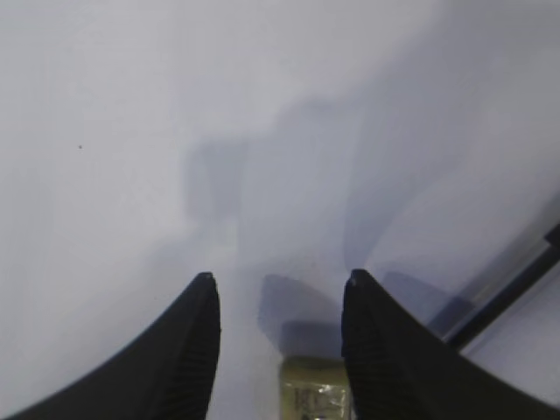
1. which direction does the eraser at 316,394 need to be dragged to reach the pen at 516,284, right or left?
right
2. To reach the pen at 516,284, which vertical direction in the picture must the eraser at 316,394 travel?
up
